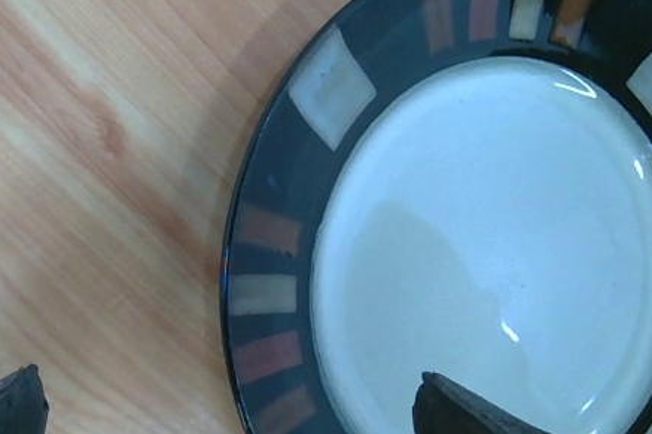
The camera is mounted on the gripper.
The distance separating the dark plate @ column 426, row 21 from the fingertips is 13.5cm.
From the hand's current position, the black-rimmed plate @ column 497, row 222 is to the right.
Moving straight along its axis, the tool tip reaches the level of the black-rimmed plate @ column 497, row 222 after 8.8cm.
